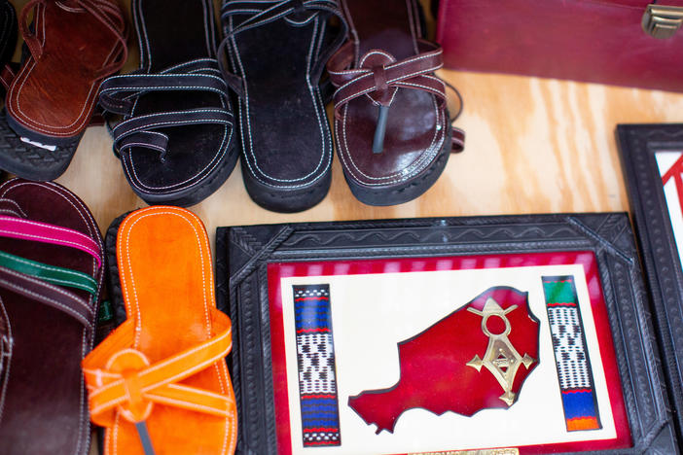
Is it the crossed strap on sandal located at [149, 378] or the point at [659, 105] that's farther from the camera? Answer in a sentence.
Of the crossed strap on sandal located at [149, 378] and the point at [659, 105], the one farther from the camera is the point at [659, 105].
Taking 17 inches as the threshold, is the gold metal emblem located at [499, 351] beyond it from the camera?
Yes
Does the gap between the lens and the red map shape exceed 10 inches?
Yes
Camera distance of the point at [667, 253] in inches? Answer in a sentence.
The camera is separated from the point at [667, 253] by 30.5 inches.
I need to know: is the point at [497, 208] over 78 inches from the camera?
No
What is the true 3D distance from the red map shape located at [449, 367] to the crossed strap on sandal located at [149, 378] in inches? Answer in a sentence.
The crossed strap on sandal located at [149, 378] lies at a distance from the red map shape located at [449, 367] of about 9.3 inches.
Let me check the distance from the point at [497, 208] to the gold metal emblem located at [499, 351]. Use inches. Answer in a sentence.
The gold metal emblem located at [499, 351] lies at a distance from the point at [497, 208] of about 5.0 inches.
